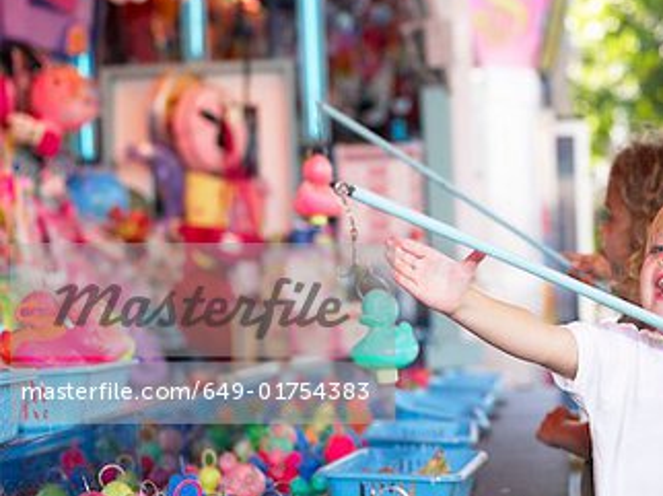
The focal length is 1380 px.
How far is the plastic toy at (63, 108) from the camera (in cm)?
519.1
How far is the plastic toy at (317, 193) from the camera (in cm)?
341.0
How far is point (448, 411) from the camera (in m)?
4.328
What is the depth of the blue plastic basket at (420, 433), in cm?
352.7
